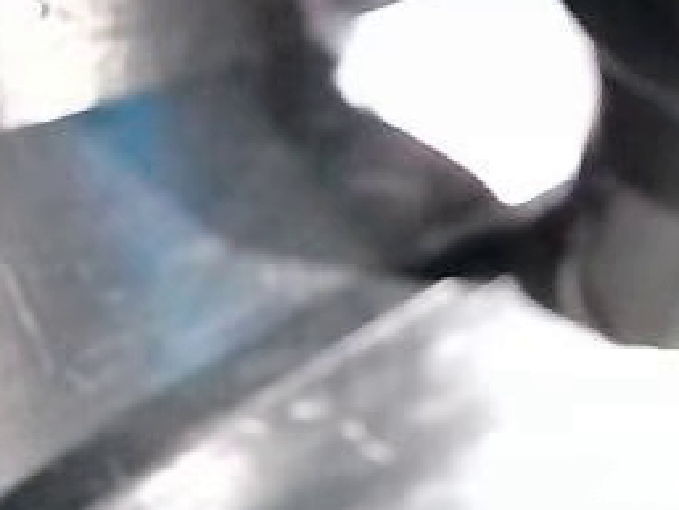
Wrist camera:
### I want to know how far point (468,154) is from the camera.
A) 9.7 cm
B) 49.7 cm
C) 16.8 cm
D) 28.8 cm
A

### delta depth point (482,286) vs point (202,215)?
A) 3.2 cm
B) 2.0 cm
B

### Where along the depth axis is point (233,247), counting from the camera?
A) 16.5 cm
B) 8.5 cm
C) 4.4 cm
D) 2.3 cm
B

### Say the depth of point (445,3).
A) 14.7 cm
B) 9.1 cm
B

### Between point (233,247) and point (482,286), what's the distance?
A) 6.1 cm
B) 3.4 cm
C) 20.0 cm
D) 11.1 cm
B

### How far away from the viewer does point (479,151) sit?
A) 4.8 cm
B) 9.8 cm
B

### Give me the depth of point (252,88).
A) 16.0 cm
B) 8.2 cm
B

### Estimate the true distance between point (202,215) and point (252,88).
1.4 cm.

